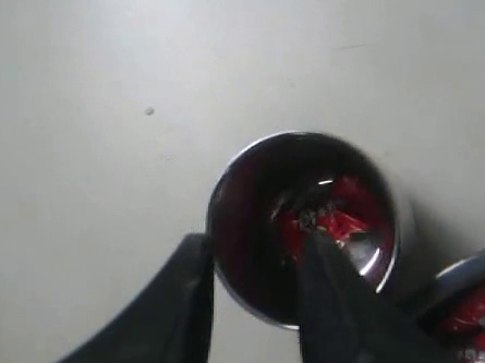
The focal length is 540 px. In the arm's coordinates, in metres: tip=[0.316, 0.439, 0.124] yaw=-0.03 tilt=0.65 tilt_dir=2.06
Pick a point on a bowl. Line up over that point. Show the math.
Bowl: at (281, 160)
Going straight down, the gripper lands at: (356, 254)
Gap right in the image ≈ -0.019 m
Gap up in the image ≈ 0.035 m
Image right, in the arm's axes = (cos(yaw), sin(yaw)) = (cos(-0.03), sin(-0.03)) = (1.000, -0.030)
Image up, in the arm's axes = (-sin(yaw), cos(yaw)) = (0.030, 1.000)
Move = gap right × image right + gap up × image up = -0.019 × (1.000, -0.030) + 0.035 × (0.030, 1.000) = (-0.018, 0.036) m
New position = tip + move = (0.316, 0.439) + (-0.018, 0.036) = (0.298, 0.475) m
Length of the move = √((-0.018)² + 0.036²) = 0.040 m
Lined up before the move (within 0.02 m)? 0.040 ≥ 0.02, so no
